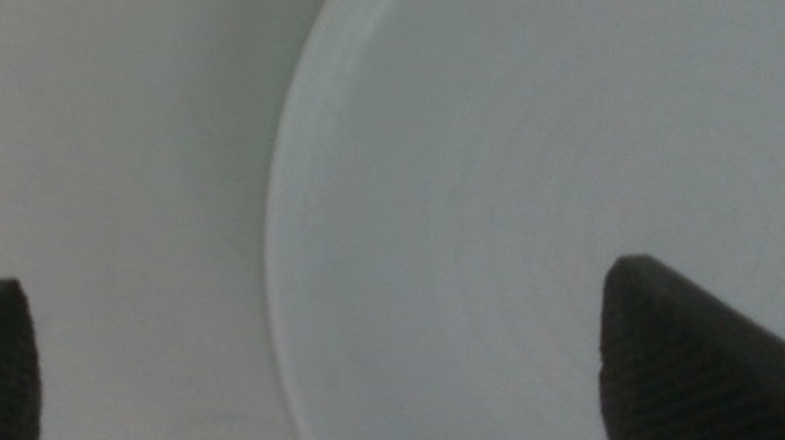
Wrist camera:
Determine the left-right offset of the white dish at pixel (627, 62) from the fingertips. (Unit: m) Round it. Digits only. Positive means left.
-0.07
Tell me whether the jaws would still fall short of the white dish once pushed 0.2 meters along their axis.
No
How big a vertical shift, in the gripper frame, aims the gripper at the white dish, in m? Round it. Digits only. Positive means down.
-0.01
